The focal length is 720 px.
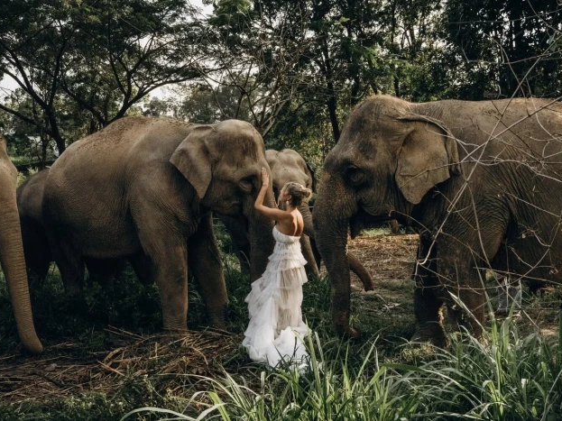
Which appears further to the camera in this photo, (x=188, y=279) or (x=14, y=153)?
(x=14, y=153)

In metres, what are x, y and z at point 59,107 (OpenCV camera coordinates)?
(-7.18, -3.34, 23.39)

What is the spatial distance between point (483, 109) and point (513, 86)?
781cm

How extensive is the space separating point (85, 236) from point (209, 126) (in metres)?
1.97

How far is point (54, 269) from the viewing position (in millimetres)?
10716

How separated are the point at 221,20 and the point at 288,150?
4.85 meters

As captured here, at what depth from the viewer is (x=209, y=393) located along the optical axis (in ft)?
13.1

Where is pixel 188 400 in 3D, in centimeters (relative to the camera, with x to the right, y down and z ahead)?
(-59, 121, 456)

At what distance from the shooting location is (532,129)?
19.9 ft

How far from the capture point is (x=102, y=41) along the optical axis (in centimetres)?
1857

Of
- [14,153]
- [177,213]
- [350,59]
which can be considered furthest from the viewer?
[14,153]

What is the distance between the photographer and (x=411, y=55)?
71.2 feet

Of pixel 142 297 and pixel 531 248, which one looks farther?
pixel 142 297

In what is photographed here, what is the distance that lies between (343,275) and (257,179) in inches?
60.1

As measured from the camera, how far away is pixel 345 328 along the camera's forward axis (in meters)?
6.42

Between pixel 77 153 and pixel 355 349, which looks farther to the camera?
pixel 77 153

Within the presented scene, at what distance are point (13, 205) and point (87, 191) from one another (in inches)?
62.2

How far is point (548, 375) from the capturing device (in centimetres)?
429

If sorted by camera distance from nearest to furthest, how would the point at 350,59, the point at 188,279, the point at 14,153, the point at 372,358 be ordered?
the point at 372,358 < the point at 188,279 < the point at 350,59 < the point at 14,153

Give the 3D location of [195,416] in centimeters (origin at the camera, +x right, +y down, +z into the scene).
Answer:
(-56, 135, 471)

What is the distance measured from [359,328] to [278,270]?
1.08 meters

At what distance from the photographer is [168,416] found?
4805mm

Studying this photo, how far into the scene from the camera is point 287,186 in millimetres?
6769
